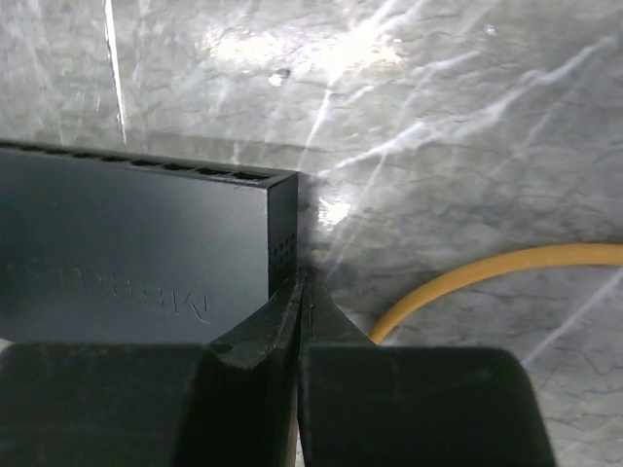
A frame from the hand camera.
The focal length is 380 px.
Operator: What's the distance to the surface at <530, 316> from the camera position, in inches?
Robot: around 5.0 inches
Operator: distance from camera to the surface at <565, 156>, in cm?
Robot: around 10.9 centimeters
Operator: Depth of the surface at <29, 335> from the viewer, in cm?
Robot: around 18.1 centimeters
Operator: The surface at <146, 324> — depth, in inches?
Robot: around 6.0 inches
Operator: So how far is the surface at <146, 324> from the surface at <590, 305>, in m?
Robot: around 0.159 meters
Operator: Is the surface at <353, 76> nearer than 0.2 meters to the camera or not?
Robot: yes
